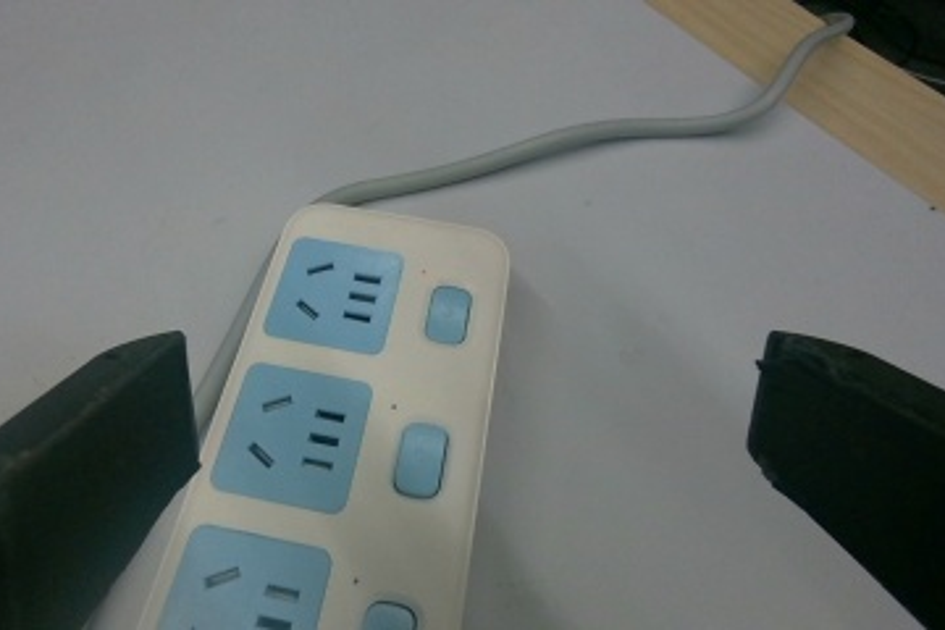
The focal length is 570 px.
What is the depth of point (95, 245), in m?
0.203
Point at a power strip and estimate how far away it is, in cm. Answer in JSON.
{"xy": [321, 542], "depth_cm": 13.0}
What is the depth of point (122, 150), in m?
0.223
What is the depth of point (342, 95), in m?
0.238
